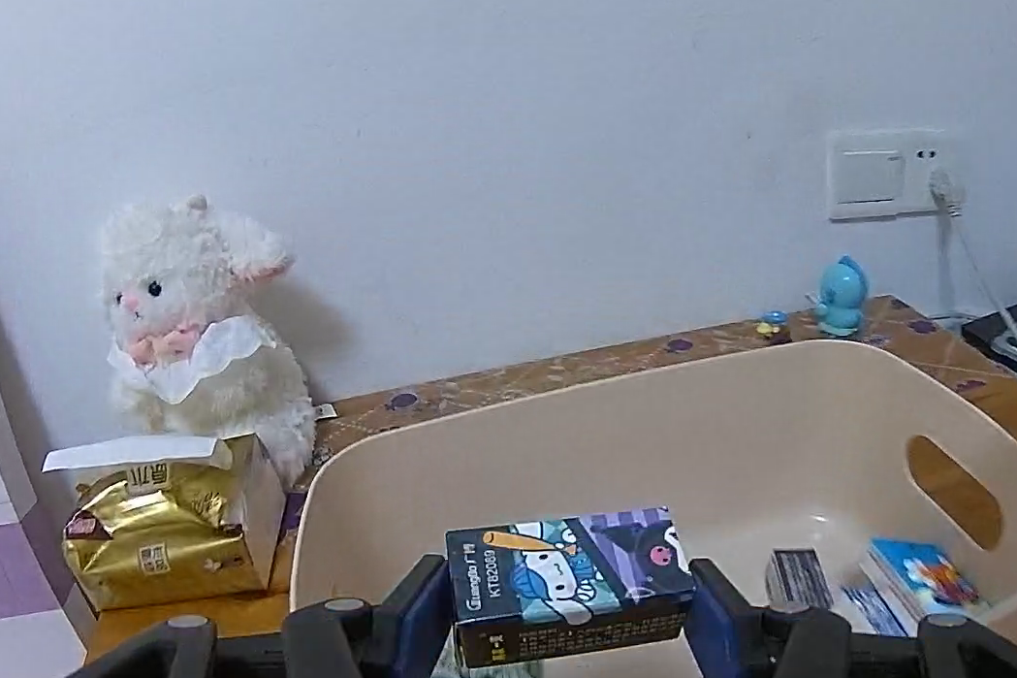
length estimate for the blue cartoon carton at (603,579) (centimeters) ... 5
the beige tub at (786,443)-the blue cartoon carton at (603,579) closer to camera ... blue cartoon carton
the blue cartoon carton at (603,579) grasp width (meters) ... 0.03
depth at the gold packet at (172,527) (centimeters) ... 40
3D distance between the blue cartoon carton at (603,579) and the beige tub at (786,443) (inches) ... 11
